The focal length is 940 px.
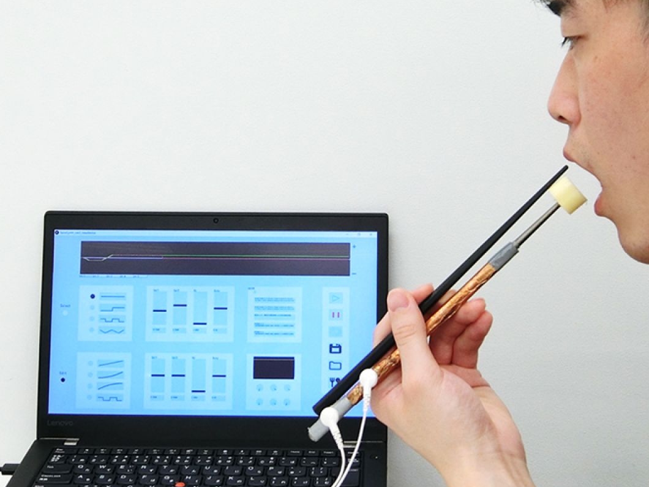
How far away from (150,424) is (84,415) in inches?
3.1

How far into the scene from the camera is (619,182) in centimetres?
77

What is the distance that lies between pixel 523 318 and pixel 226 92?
46 centimetres

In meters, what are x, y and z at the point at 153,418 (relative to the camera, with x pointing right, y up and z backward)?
(-0.20, -0.20, -1.12)

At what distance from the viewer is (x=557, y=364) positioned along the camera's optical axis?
115cm

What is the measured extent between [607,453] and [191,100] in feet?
2.21

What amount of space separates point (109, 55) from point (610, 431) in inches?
30.4

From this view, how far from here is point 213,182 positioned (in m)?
1.16

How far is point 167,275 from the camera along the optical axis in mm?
1126

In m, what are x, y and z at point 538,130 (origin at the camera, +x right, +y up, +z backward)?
(0.26, 0.14, -1.12)

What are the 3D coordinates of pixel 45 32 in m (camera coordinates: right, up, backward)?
(-0.34, 0.26, -1.15)

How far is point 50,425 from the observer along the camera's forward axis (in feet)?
3.73

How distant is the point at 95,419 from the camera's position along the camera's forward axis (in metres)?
1.13

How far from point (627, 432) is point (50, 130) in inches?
31.7

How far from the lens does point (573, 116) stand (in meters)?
0.81

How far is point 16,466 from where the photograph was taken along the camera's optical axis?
1160 mm

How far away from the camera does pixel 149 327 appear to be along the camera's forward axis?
3.69 ft

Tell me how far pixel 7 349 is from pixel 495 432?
68 cm
